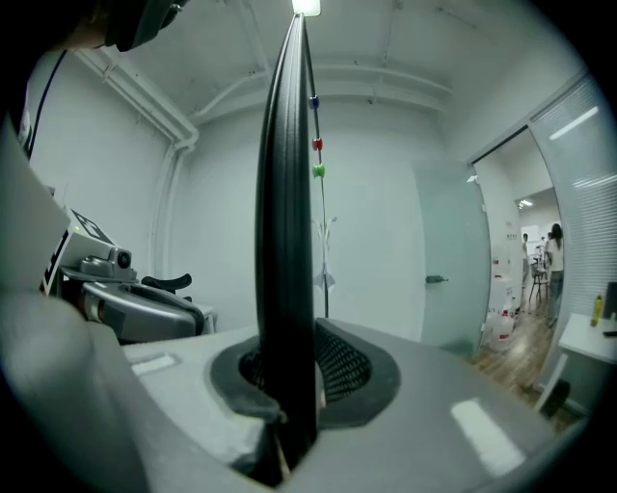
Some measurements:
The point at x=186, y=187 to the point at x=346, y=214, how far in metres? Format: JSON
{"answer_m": 2.24}
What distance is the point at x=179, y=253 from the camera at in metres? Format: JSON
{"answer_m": 1.59}
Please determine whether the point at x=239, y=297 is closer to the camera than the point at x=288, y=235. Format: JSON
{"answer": false}
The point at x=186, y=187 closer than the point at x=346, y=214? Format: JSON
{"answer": false}
